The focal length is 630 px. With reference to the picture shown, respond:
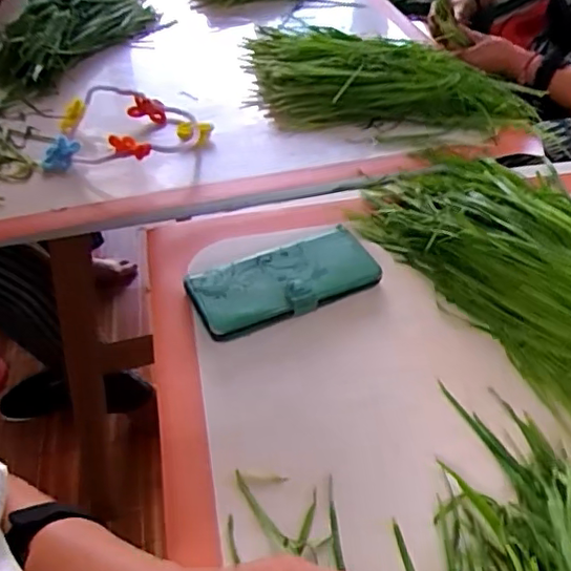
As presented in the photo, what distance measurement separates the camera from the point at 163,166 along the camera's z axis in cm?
66.9

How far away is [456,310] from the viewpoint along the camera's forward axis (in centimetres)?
53.9

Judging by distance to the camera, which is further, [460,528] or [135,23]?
[135,23]

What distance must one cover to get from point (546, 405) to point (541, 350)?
43 millimetres

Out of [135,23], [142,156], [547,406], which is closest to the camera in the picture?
[547,406]

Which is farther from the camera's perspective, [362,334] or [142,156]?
[142,156]

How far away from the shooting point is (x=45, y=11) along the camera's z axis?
0.851 metres

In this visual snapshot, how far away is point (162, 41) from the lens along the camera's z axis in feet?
3.015

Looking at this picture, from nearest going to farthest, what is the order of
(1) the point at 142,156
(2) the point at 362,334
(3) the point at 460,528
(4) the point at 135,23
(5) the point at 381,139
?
(3) the point at 460,528, (2) the point at 362,334, (1) the point at 142,156, (5) the point at 381,139, (4) the point at 135,23

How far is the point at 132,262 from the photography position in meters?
1.552

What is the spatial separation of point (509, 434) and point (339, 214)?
0.271 metres

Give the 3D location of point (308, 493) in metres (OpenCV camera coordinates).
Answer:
(0.015, 0.141, 0.424)

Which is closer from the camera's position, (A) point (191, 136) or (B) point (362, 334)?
(B) point (362, 334)

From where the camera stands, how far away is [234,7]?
1.011 metres

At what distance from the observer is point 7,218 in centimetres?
61.2

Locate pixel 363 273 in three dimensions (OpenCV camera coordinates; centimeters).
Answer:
(6.8, -1.1, 54.7)

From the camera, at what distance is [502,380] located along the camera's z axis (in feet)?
1.587

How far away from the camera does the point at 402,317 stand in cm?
53.5

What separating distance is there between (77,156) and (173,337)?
0.903ft

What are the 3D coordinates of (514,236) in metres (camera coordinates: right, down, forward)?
(0.195, -0.041, 0.533)

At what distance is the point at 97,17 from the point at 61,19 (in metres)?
0.059

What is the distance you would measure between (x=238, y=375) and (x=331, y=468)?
0.108 meters

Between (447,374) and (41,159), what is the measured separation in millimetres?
489
